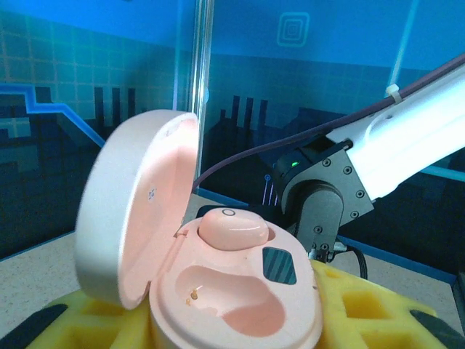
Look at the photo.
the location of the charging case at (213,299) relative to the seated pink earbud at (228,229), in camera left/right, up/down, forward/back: 3 mm to the left, 13 mm down and 17 mm back
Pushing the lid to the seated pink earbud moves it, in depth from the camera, farther
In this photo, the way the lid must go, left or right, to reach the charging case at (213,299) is right.
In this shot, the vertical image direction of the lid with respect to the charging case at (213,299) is up.
